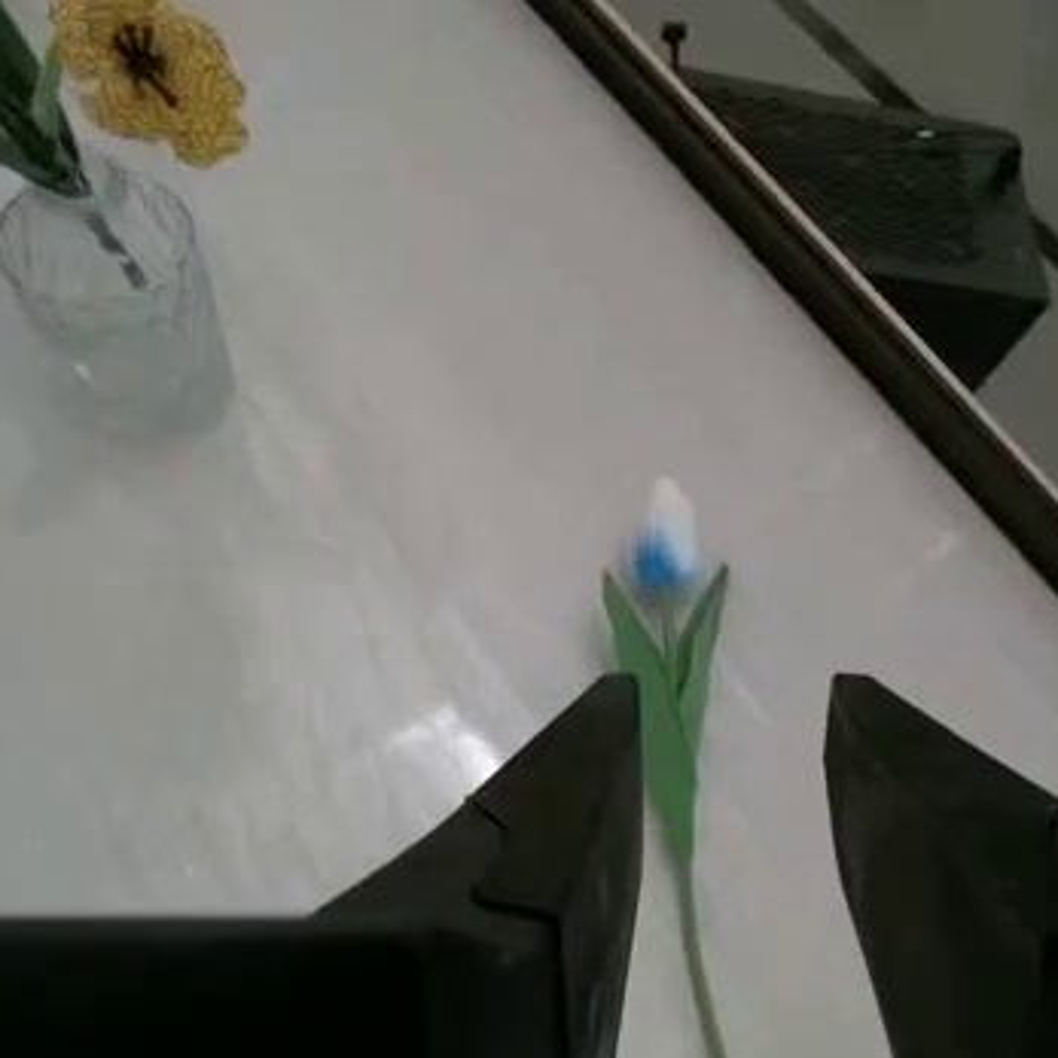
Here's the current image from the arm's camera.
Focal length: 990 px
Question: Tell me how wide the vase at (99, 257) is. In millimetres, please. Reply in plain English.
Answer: The vase at (99, 257) measures 59 mm across.

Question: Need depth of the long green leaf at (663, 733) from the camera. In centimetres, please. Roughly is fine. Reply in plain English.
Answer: Along the camera's viewing axis, the long green leaf at (663, 733) is 37 cm out.

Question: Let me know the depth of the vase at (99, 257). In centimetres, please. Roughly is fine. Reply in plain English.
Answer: The depth of the vase at (99, 257) is 32 cm.

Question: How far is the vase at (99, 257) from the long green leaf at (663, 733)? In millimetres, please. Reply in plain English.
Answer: The long green leaf at (663, 733) lies at a distance from the vase at (99, 257) of about 255 mm.

